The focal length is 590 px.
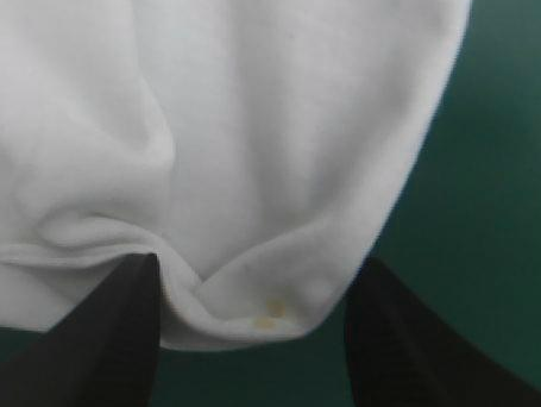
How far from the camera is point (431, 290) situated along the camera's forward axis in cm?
13.6

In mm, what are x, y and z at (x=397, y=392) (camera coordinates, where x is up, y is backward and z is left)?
(-28, -92, -19)

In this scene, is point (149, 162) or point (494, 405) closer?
point (494, 405)

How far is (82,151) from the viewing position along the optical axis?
0.115 meters

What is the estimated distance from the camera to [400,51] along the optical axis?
10.8 cm

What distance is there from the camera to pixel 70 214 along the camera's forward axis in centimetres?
12.0

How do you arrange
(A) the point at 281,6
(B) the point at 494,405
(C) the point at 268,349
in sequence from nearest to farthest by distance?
(B) the point at 494,405 → (A) the point at 281,6 → (C) the point at 268,349

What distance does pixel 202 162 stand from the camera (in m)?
0.120

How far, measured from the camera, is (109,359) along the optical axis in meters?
0.088

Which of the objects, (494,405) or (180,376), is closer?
(494,405)

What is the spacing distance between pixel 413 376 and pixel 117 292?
0.161 ft

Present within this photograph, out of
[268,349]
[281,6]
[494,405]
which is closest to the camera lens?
[494,405]

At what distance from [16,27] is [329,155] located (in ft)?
0.217

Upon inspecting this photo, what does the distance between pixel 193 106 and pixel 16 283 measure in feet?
0.186

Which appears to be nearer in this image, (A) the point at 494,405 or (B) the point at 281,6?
(A) the point at 494,405

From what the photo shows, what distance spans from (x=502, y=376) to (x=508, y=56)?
5.8cm

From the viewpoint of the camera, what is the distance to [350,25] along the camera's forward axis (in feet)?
0.352

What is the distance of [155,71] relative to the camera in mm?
113

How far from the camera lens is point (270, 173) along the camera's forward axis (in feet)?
0.390

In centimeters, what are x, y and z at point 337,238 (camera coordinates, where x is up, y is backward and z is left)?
(-0.7, -11.7, -1.3)

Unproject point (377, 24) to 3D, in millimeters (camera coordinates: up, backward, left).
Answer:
(33, -107, -20)

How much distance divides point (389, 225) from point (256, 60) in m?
0.046

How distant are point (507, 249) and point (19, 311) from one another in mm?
107
